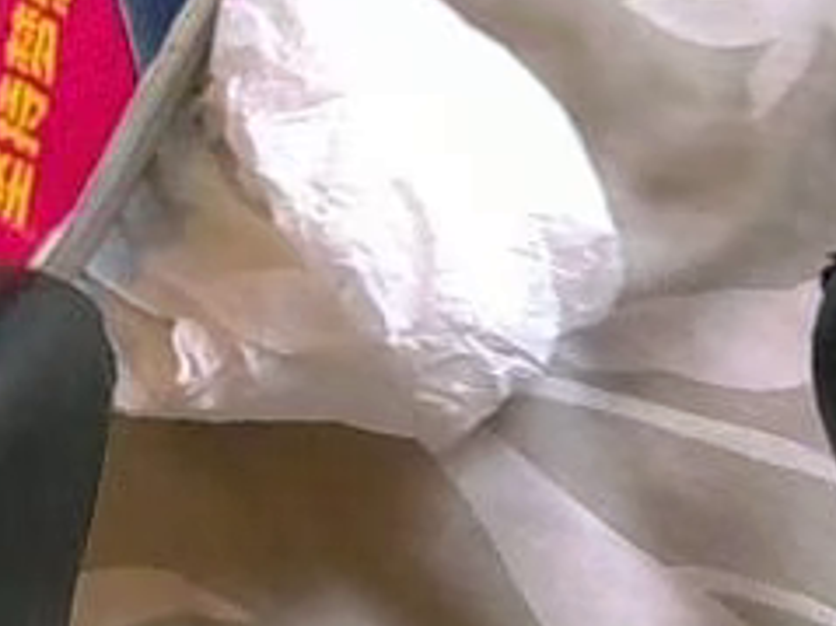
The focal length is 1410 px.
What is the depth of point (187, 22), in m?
0.138
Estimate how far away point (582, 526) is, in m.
0.146
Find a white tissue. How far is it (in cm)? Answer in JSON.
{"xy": [365, 243], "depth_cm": 13.6}
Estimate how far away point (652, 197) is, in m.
0.141
